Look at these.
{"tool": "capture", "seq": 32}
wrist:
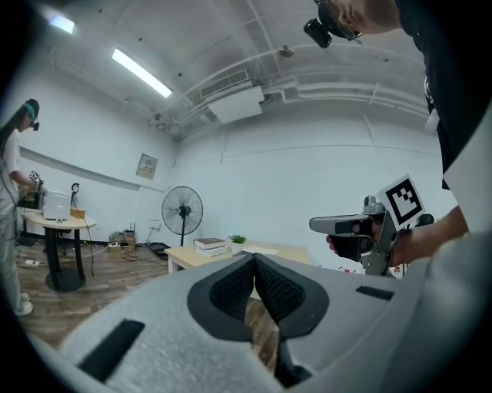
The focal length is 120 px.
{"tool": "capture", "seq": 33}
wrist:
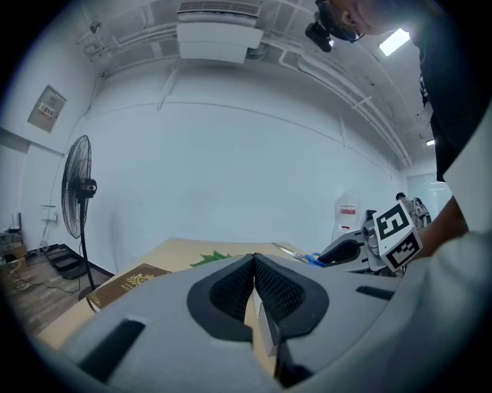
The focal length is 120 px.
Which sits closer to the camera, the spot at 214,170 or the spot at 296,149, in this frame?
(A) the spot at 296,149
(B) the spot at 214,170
B
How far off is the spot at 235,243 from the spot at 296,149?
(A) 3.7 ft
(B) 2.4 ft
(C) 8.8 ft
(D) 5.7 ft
A
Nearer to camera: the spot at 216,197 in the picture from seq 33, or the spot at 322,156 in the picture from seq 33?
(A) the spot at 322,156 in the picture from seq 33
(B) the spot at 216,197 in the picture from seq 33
B
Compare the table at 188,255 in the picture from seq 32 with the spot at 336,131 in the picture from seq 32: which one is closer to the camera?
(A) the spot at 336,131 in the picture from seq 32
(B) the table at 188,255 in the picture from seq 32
B
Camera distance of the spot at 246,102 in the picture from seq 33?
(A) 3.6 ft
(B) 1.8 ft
A
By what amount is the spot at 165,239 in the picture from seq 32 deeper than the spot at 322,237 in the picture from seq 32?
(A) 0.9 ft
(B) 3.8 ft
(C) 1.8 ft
B
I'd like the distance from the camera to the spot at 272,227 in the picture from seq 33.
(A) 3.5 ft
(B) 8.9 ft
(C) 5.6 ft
A
